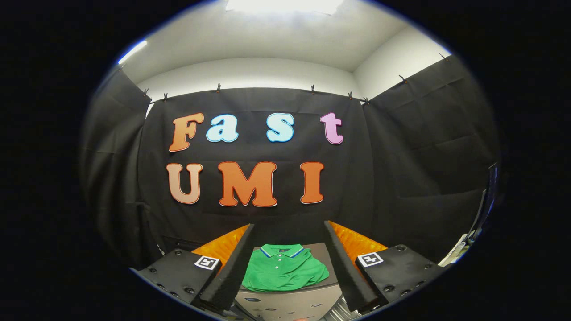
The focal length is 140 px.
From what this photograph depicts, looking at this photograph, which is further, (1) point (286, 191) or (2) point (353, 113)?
(2) point (353, 113)

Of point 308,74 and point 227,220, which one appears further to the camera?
point 308,74

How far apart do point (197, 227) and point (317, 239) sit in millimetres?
898

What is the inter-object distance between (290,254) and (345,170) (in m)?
0.831

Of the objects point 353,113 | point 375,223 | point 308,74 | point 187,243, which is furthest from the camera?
point 308,74

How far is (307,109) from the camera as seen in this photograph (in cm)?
108.7

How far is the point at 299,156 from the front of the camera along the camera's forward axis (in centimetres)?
99.4

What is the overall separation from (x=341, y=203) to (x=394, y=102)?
1.149 meters

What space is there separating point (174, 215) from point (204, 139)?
712 millimetres

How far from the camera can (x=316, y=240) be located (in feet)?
3.029

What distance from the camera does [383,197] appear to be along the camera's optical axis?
96.9 cm

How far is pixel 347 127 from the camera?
113.3cm

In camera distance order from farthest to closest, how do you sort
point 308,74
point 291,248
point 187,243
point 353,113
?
point 308,74 → point 353,113 → point 187,243 → point 291,248

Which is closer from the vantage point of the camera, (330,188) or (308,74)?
(330,188)

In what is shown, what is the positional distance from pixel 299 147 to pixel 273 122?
0.287m

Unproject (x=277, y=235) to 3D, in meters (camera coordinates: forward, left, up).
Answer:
(0.882, 0.086, -0.573)

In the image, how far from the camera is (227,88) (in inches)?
38.87

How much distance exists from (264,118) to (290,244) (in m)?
1.070

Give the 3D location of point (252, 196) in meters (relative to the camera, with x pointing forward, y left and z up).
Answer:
(0.892, 0.239, -0.246)

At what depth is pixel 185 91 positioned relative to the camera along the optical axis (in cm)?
137.1

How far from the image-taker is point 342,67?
2056 mm

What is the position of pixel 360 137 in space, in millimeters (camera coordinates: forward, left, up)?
(1139, -621, 262)

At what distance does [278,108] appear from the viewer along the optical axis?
1.039 metres
